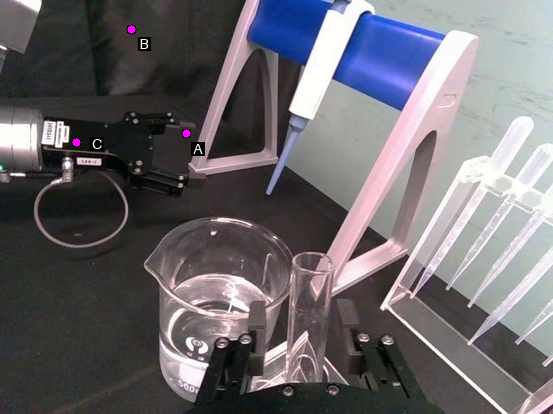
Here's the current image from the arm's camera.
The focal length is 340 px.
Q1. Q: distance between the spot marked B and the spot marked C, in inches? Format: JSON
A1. {"answer_in": 18.1}

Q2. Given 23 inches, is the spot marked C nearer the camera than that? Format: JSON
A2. {"answer": true}

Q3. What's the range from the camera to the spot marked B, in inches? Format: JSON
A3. {"answer_in": 26.0}

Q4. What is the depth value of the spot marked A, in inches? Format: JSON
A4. {"answer_in": 25.2}

